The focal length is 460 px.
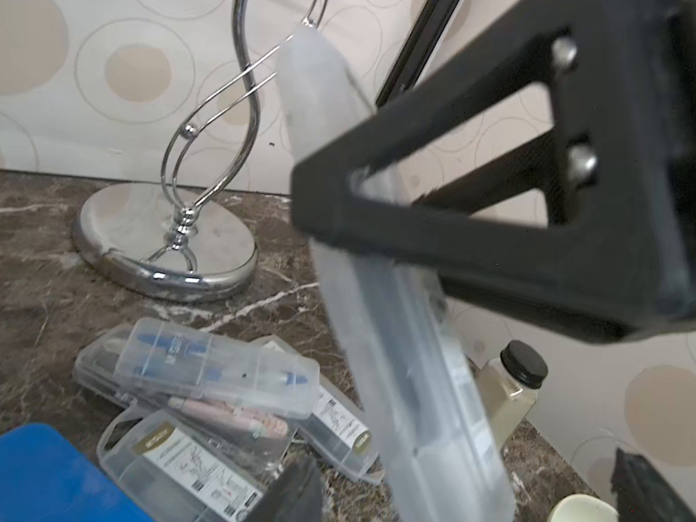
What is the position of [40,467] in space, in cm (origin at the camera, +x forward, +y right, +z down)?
(27.9, -14.2, 9.2)

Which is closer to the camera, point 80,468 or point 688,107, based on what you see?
point 688,107

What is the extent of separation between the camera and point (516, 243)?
0.077 metres

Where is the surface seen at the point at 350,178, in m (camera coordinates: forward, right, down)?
(0.102, 0.001, -0.017)

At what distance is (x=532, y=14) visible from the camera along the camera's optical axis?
0.083 metres

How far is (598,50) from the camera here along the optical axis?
0.071m

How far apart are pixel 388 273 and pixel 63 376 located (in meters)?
0.302

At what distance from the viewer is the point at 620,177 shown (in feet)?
0.216

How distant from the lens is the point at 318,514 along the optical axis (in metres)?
0.105

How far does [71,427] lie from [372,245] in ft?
0.946

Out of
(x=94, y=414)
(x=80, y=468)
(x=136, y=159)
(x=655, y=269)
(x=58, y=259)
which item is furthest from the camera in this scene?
(x=136, y=159)

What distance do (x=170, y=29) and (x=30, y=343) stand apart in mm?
305

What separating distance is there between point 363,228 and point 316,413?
29.8 centimetres

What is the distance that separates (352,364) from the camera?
4.26 inches

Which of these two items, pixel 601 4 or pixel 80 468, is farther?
pixel 80 468

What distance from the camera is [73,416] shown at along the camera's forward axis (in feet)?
1.075

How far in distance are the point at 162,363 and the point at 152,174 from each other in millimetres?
315

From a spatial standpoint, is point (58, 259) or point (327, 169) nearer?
point (327, 169)

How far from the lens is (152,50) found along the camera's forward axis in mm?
508

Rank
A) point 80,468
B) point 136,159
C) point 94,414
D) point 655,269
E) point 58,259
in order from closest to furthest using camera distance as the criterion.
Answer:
point 655,269 → point 80,468 → point 94,414 → point 58,259 → point 136,159

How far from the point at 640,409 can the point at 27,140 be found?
0.677m

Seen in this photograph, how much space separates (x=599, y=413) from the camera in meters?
0.521

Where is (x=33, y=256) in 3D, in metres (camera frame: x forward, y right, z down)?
(0.410, -0.221, -0.006)
